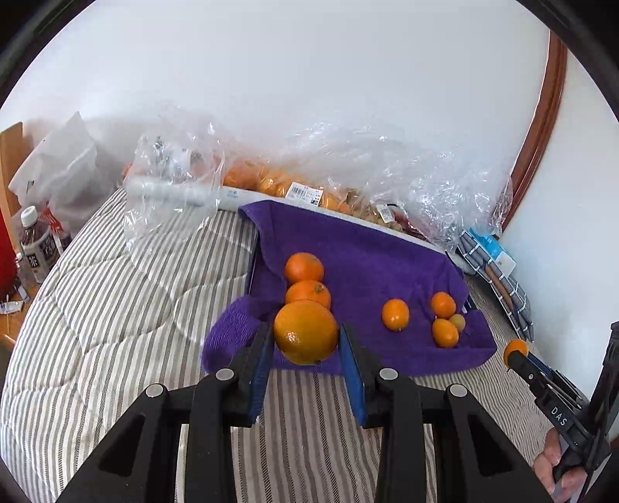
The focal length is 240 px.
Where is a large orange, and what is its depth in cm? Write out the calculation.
Position in the image: (304, 325)
Edge pixels: (273, 332), (337, 332)
Apparent size = 337 - 273 = 64 px
Physical size ≈ 3.1 cm
Distance from the camera = focal length * physical size / apparent size = 240 * 3.1 / 64 = 11.6 cm
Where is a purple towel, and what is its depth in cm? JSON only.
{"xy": [370, 267], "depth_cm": 32.3}
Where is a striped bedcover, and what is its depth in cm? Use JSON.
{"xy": [112, 324], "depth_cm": 15.3}
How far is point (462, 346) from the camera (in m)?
0.26
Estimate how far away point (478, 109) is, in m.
0.37
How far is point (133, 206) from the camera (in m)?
0.21
